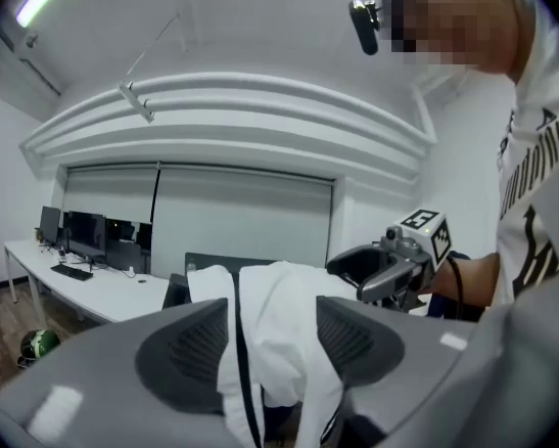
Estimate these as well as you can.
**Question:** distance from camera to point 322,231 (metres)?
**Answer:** 1.50m

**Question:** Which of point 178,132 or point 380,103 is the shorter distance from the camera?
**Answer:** point 178,132

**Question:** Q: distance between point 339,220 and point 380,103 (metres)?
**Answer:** 1.55m

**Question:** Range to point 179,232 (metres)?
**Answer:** 1.29m

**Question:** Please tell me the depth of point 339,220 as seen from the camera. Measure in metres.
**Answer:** 1.38m

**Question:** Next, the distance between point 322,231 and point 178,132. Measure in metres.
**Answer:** 1.62m

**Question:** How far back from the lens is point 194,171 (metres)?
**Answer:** 1.32m

